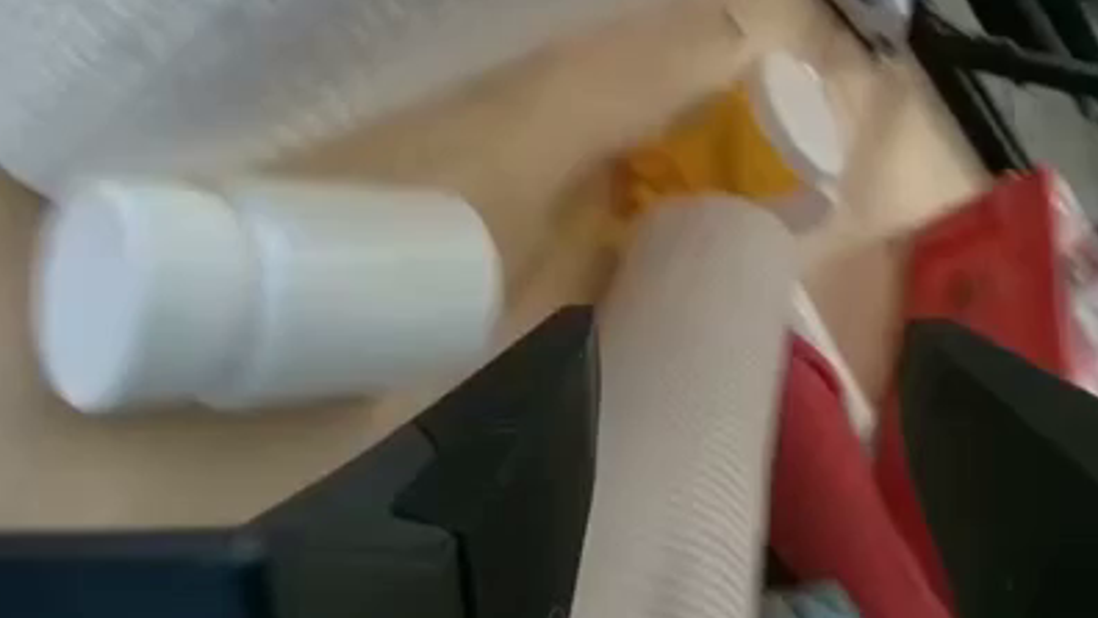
What's the depth to the beige roll at [694, 314]?
(A) 49.6 cm (B) 12.8 cm (C) 97.5 cm (D) 25.2 cm
(D)
Would you mind estimating how wide the small white bottle at [262, 292] is?
(A) 13.1 cm (B) 4.1 cm (C) 6.0 cm (D) 8.9 cm
(B)
I need the width of the white cap at [145, 259].
(A) 4.0 cm (B) 2.1 cm
(A)
what's the real distance the white cap at [145, 259] to the beige roll at [694, 314]
(A) 6.6 cm (B) 14.3 cm
(B)
How far is the white cap at [145, 259] from where the picture was taken?
(A) 7.2 cm (B) 3.5 cm (C) 14.7 cm (D) 30.1 cm
(C)
